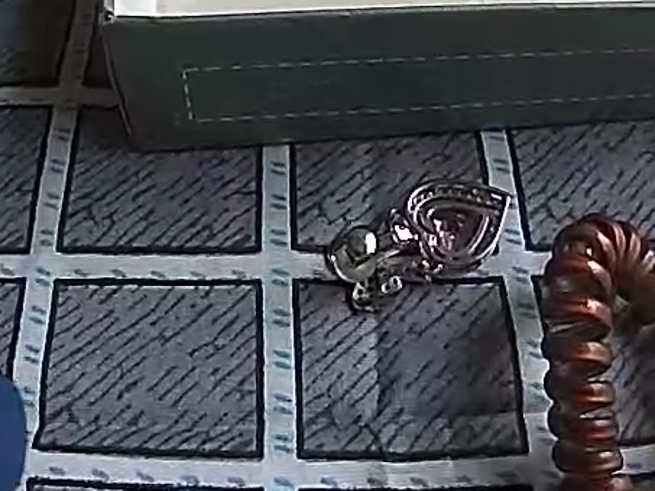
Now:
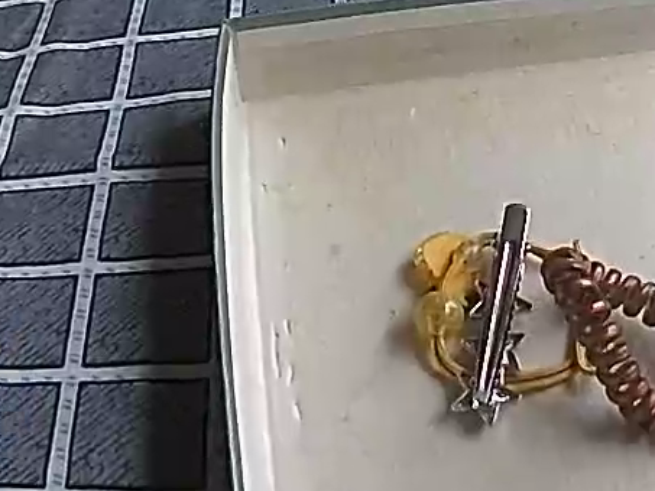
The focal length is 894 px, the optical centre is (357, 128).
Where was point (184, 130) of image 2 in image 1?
out of view
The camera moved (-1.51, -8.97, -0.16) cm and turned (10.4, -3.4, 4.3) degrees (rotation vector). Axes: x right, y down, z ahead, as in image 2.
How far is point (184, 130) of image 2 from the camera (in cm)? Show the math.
In image 1: out of view, so can't triangulate
Estimated depth ≈ 31.1 cm
